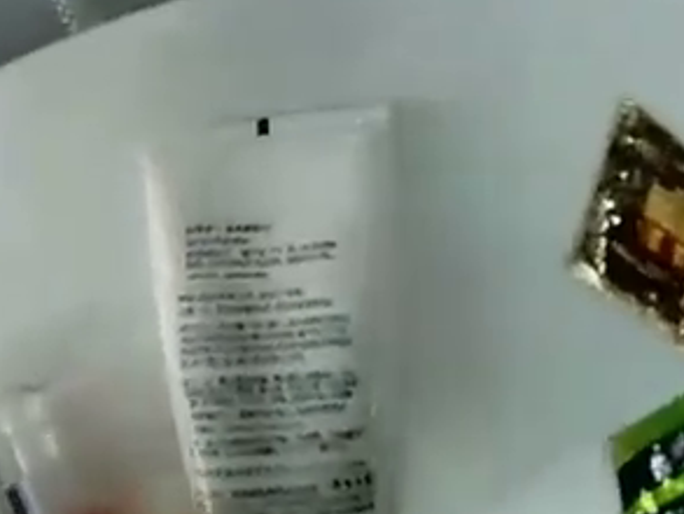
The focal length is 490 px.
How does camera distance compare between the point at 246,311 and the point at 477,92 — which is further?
the point at 477,92

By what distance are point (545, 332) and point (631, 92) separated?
3.45 inches

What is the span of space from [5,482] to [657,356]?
178 millimetres

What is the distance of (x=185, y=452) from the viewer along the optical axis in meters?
0.095

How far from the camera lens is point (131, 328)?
11.5 centimetres

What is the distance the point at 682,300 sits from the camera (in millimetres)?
130

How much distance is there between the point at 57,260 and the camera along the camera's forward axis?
0.115m

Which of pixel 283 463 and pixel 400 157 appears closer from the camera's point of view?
pixel 283 463

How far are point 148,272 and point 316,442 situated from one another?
59 millimetres

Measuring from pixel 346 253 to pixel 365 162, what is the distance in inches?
0.92

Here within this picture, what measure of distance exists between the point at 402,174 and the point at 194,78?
0.062 m

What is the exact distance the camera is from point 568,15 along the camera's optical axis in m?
0.140

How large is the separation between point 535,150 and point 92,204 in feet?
0.399

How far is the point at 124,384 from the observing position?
0.113m

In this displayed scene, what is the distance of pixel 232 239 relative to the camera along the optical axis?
0.107 metres

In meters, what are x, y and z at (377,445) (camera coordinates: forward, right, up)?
(0.098, 0.008, -0.039)

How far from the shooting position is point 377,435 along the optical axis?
0.099 m

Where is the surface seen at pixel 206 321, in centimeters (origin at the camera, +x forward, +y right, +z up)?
(10.1, -2.8, -1.3)

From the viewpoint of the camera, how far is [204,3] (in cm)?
12.9

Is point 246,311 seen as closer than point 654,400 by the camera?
Yes

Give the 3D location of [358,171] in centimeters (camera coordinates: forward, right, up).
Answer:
(11.4, 0.4, 2.0)
